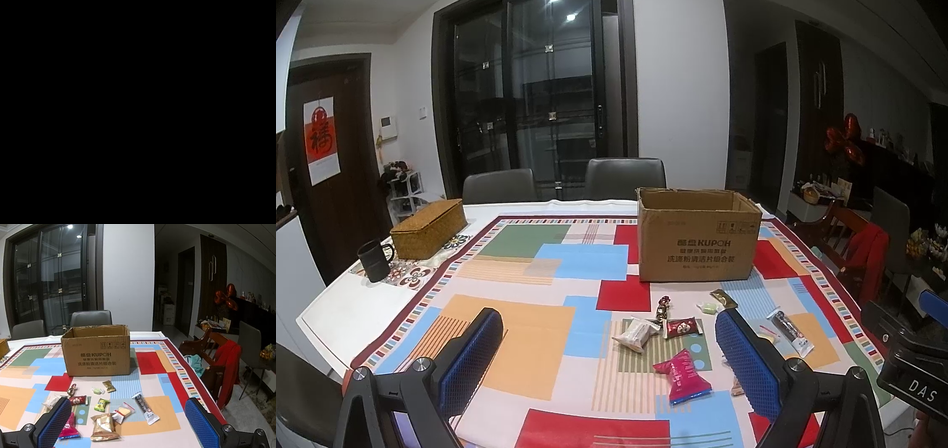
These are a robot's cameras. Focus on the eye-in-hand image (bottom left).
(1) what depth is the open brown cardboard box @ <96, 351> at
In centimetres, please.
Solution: 43.0 cm
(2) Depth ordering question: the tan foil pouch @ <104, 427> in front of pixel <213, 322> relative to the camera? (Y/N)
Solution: Y
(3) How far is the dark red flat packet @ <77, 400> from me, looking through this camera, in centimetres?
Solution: 32.9 cm
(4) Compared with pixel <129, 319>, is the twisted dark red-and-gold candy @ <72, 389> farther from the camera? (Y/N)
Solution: N
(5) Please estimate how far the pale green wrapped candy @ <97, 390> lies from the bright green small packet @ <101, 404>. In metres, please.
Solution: 0.066 m
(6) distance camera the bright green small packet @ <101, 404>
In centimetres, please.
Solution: 32.9 cm
